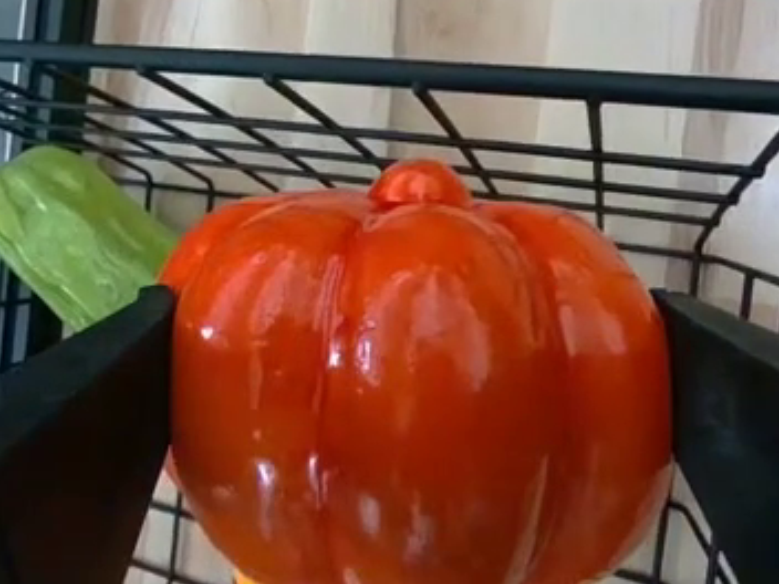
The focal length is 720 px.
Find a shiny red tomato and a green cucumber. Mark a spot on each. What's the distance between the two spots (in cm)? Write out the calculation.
Shiny red tomato: pixel (410, 377), depth: about 7.9 cm
Green cucumber: pixel (69, 233), depth: about 23.4 cm
Gap in the image plane: about 9.9 cm
Depth gap = 23.4 - 7.9 = 15.5 cm
Total distance = sqrt(gap in the image plane^2 + depth gap^2) = sqrt(9.9^2 + 15.5^2) = 18.4 cm
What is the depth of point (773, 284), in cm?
21.0
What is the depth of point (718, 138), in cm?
21.6
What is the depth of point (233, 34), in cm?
27.6
